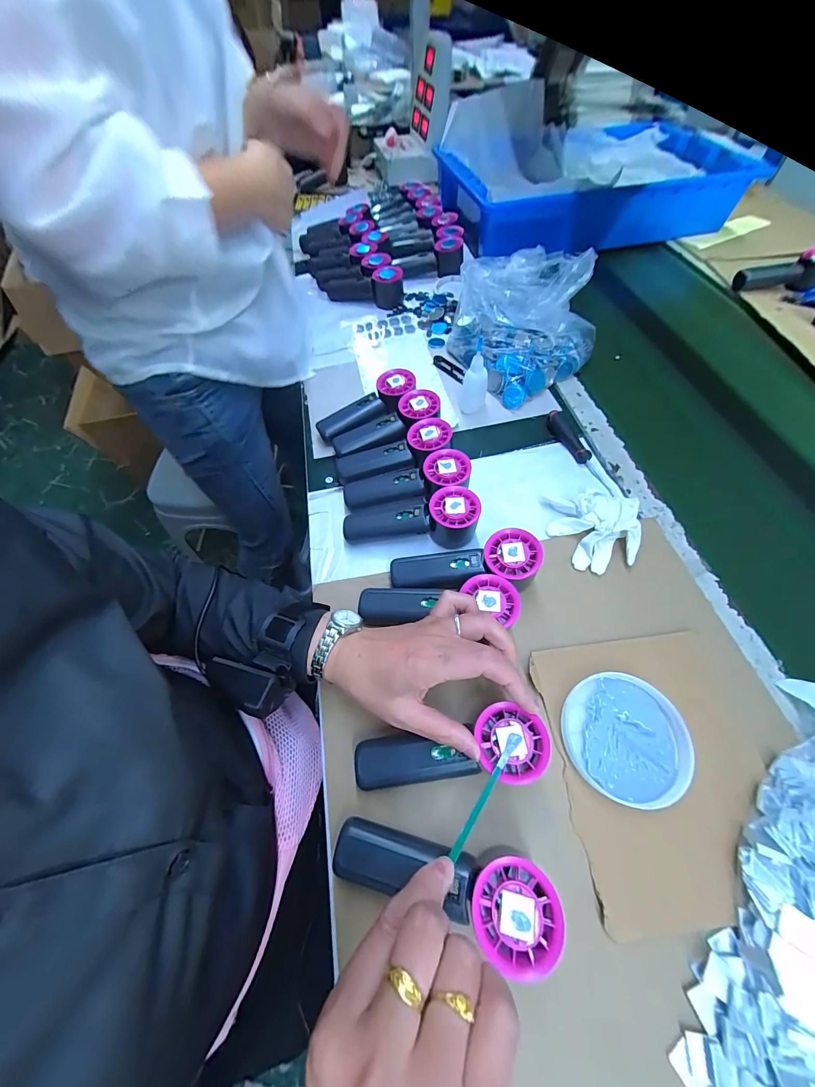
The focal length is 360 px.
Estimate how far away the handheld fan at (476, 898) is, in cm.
25.9
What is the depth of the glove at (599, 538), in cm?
41.4
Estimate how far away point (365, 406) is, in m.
0.495
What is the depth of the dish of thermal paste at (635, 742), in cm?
31.4
